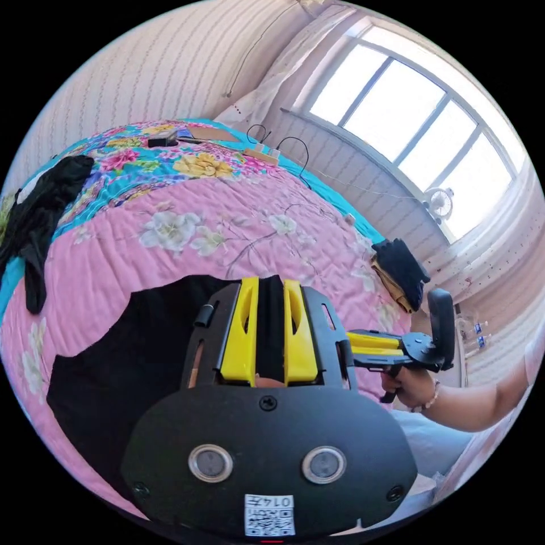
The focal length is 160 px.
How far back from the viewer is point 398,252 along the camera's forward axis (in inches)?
19.05

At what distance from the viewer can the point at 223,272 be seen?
287mm

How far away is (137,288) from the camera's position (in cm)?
20.0

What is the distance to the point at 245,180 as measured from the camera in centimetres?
51.7

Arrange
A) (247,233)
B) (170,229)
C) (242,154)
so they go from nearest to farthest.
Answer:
1. (170,229)
2. (247,233)
3. (242,154)

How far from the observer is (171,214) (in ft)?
0.976

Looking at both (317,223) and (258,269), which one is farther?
(317,223)

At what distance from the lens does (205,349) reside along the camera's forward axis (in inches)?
2.65

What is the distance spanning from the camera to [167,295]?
0.216 meters

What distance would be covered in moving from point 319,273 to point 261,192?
342 mm

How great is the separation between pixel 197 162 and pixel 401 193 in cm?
154.3

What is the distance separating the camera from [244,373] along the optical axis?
0.060m

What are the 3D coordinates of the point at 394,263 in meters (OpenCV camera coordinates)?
(0.453, -0.057, 0.501)

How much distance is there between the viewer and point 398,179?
0.981 meters

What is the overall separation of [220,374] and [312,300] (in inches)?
2.64

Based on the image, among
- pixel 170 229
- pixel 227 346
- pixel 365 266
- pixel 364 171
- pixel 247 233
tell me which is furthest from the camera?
pixel 364 171

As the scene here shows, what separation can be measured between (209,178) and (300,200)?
347 mm

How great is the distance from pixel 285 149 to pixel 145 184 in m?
1.557

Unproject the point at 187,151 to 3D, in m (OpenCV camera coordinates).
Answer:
(-0.368, -0.534, 0.484)

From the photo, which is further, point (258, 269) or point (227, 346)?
point (258, 269)

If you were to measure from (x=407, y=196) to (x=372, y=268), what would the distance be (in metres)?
1.142

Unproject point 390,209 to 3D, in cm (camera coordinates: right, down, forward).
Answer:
(104.4, -62.2, 113.9)

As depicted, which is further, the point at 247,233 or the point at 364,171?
the point at 364,171
